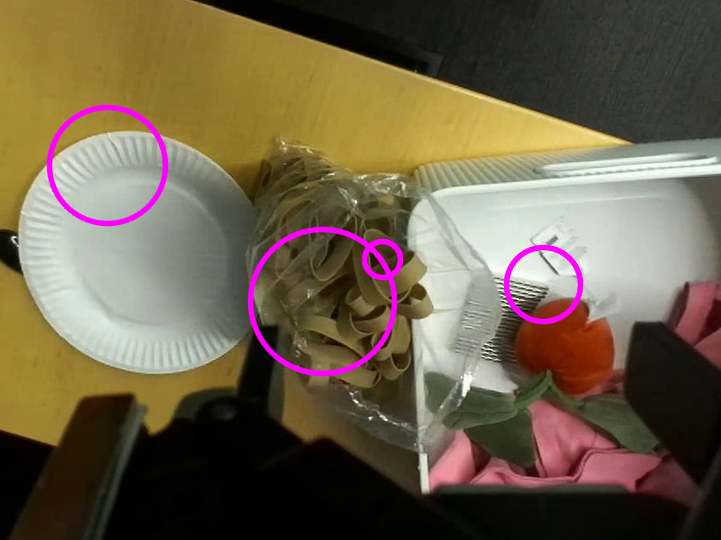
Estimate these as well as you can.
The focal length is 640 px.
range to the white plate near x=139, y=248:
22.7 in
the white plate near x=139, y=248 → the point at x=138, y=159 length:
3.2 in
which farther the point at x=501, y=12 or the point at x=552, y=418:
the point at x=501, y=12
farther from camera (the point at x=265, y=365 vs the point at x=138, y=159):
the point at x=138, y=159
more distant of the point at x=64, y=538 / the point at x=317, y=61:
the point at x=317, y=61
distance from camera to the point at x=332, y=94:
21.1 in
